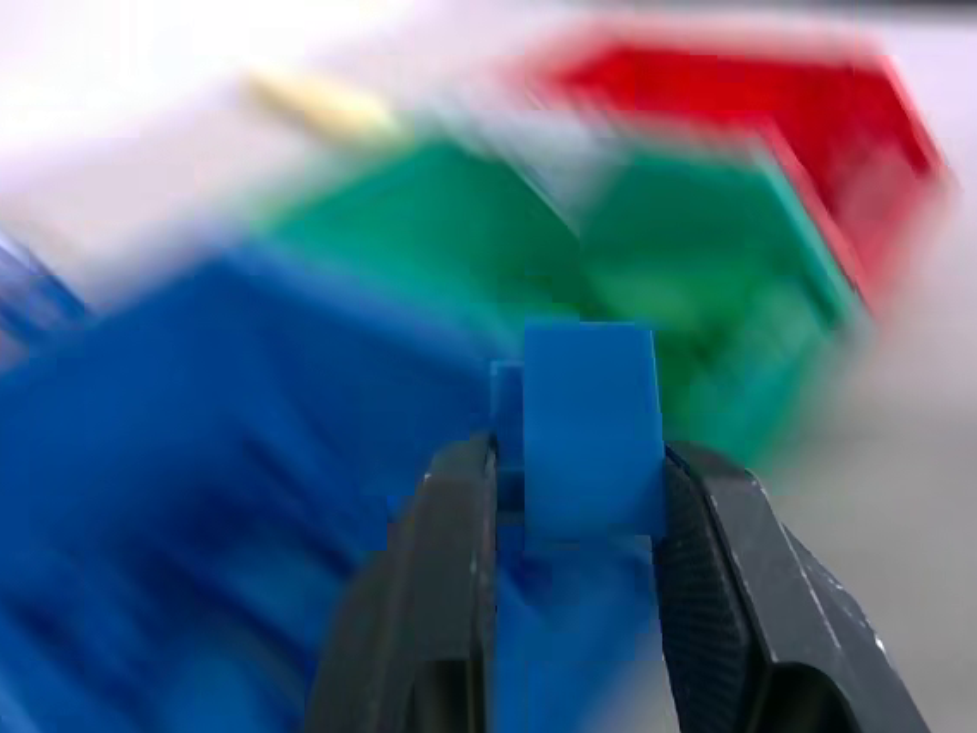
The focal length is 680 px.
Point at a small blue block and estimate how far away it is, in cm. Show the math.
Pixel: (590, 396)
Edge pixels: (568, 320), (588, 539)
Apparent size = sqrt((588 - 568)**2 + (539 - 320)**2) = 220 px
Physical size ~ 2.9 cm
Distance from the camera = focal length * physical size / apparent size = 680 * 2.9 / 220 = 9.0 cm
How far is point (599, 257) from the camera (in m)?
0.278
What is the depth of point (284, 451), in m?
0.228
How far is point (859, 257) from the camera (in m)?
0.257
